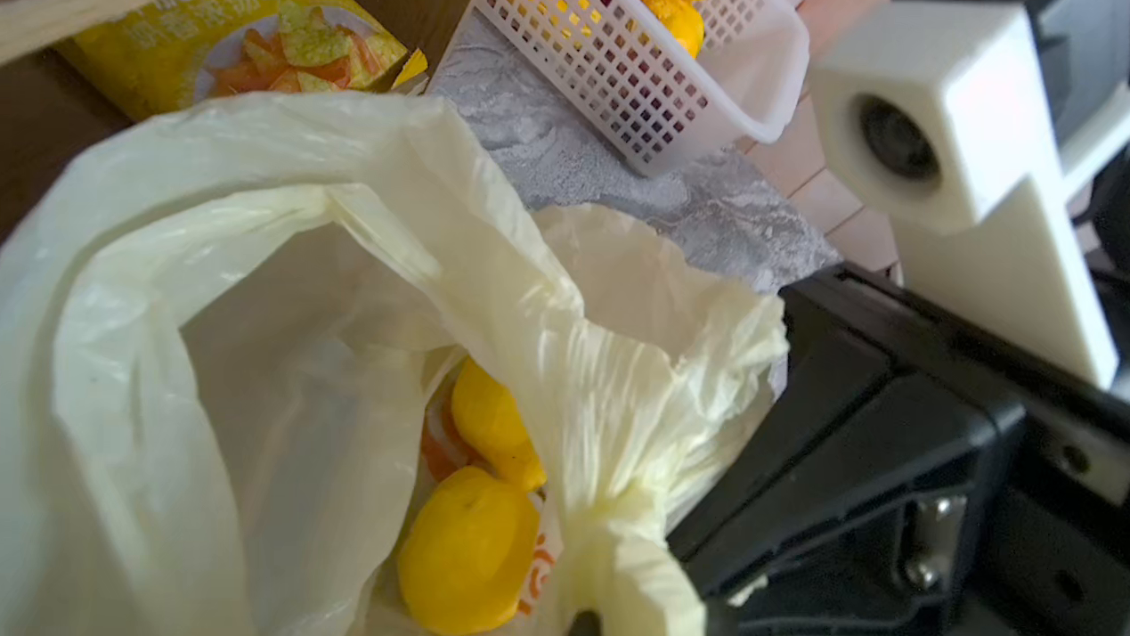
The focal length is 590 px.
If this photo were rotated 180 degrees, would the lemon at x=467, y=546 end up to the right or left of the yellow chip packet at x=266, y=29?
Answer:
Left
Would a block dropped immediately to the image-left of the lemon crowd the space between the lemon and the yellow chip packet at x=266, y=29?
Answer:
Yes
